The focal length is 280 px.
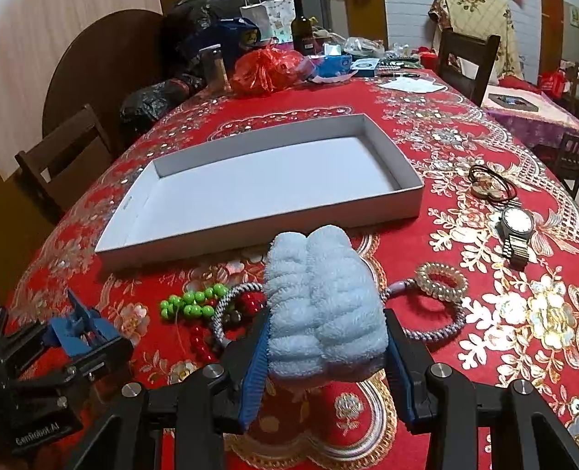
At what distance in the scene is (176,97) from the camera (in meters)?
0.97

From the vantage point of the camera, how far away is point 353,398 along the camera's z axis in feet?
0.47

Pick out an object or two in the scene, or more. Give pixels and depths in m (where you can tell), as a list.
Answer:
- fluffy light-blue scrunchie (323,309): 0.102 m
- wristwatch (519,231): 0.191 m
- spiral hair tie (441,282)
- tablecloth (548,332): 0.130 m
- empty white tray (250,240): 0.253 m

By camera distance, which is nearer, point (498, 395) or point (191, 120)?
point (498, 395)

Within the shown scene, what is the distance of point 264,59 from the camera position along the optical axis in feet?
2.25

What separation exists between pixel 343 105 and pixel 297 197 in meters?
0.33

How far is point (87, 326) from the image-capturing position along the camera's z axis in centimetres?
15.0

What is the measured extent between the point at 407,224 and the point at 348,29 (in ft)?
9.02

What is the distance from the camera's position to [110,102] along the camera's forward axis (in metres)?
0.96

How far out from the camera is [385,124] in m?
0.42

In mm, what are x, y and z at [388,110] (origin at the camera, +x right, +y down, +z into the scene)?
(180, -236, 474)

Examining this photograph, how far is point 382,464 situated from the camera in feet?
0.36

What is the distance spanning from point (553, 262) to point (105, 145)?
49.60 inches

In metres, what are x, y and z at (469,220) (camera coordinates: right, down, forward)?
(0.169, -0.016, 0.230)

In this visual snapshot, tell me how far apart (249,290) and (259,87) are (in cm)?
66.5

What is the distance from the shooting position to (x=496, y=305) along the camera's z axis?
0.529 ft

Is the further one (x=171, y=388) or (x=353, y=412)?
(x=353, y=412)

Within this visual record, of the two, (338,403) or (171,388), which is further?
(338,403)
